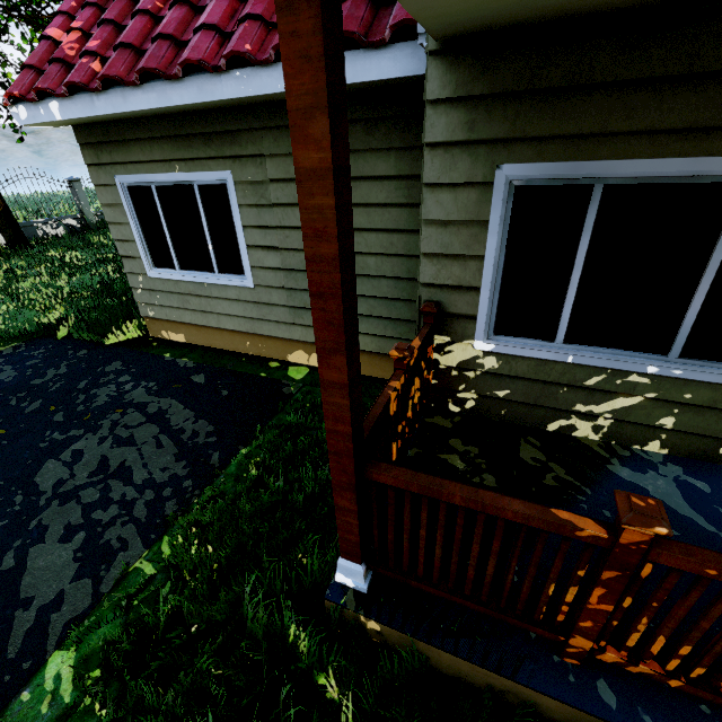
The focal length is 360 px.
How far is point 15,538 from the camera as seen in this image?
295cm

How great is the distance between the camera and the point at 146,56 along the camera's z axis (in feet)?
11.4

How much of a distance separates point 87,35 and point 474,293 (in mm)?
5404

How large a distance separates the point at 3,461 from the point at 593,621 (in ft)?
16.9

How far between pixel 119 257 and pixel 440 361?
11487mm

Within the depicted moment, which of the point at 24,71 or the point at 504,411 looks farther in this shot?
the point at 24,71

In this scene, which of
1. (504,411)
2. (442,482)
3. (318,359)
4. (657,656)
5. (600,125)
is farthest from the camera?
(504,411)

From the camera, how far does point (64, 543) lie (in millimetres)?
2885

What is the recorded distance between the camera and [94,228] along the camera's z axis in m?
15.5

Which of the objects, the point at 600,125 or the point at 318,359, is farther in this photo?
the point at 600,125

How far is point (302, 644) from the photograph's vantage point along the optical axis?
2.07 m

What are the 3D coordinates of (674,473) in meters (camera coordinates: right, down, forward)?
(2.37, 0.85, 2.74)

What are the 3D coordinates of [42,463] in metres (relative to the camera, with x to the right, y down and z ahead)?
(-3.24, 1.04, 3.67)

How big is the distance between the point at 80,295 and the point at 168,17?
21.0 ft

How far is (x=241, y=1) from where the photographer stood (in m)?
3.44

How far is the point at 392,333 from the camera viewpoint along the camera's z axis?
173 inches

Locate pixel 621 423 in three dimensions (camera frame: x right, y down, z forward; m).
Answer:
(2.12, 0.51, 2.95)

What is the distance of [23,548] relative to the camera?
2.87 metres

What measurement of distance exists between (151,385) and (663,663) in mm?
5345

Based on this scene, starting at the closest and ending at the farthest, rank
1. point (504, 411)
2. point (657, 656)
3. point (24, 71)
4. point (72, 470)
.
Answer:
point (657, 656)
point (504, 411)
point (72, 470)
point (24, 71)

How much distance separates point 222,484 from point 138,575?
887 millimetres

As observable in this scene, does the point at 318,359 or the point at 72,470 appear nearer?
the point at 318,359

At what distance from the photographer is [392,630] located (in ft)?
6.40
